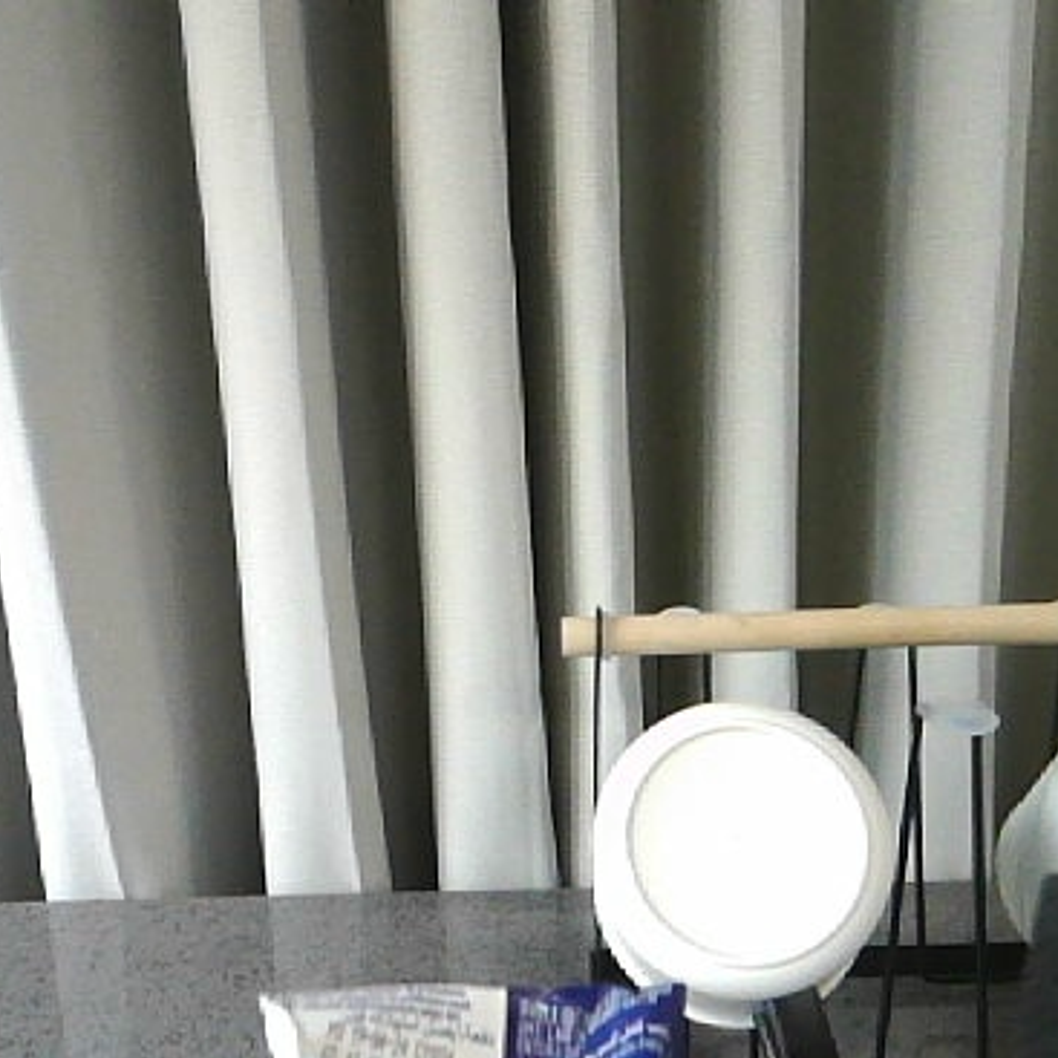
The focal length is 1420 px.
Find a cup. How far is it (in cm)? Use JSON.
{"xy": [742, 837], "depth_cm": 40.4}
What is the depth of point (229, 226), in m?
0.565
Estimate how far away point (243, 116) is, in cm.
54.7
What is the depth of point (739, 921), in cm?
39.7
